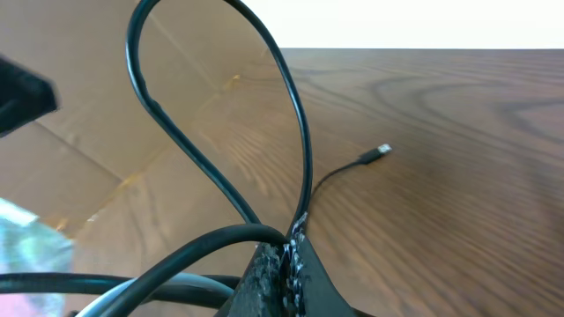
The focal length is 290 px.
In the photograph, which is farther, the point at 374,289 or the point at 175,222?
the point at 175,222

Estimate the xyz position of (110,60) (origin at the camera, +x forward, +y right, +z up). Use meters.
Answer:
(0.718, -0.427, 0.244)

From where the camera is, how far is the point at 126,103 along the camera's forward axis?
30.14 inches

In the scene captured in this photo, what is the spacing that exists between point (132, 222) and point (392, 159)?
57.8 cm

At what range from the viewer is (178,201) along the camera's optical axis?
59.3 cm

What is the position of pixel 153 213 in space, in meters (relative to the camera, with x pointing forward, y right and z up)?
(0.620, -0.273, -0.124)

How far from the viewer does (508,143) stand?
28.9cm

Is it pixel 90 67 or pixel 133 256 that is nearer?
pixel 133 256

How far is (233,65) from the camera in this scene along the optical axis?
2.871 feet

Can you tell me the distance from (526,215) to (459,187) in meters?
0.057

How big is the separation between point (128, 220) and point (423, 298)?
641 millimetres

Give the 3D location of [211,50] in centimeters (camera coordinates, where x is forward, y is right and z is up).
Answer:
(83.0, -19.8, 30.9)

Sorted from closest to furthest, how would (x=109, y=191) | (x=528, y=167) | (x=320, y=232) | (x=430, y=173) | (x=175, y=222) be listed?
(x=528, y=167)
(x=430, y=173)
(x=320, y=232)
(x=175, y=222)
(x=109, y=191)

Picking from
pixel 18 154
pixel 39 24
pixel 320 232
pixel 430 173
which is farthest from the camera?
pixel 18 154

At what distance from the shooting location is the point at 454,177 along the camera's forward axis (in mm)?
297

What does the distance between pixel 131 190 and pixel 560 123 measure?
84.6cm

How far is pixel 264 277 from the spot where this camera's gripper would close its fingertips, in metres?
0.026

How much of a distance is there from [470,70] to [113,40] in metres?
0.767

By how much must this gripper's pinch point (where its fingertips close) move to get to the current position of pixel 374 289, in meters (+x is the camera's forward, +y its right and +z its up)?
(0.175, 0.090, -0.091)

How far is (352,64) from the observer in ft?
1.838

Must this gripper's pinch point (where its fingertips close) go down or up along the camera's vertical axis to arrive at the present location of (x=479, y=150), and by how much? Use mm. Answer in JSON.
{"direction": "up", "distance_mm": 42}

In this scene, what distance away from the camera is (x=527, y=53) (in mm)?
348

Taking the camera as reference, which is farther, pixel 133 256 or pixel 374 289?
pixel 133 256

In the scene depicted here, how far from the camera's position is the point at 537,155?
26.7 cm

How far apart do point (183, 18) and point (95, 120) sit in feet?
1.176

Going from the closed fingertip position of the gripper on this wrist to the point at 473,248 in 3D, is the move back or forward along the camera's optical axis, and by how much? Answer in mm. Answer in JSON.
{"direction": "forward", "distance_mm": 152}

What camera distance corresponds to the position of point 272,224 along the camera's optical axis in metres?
0.402
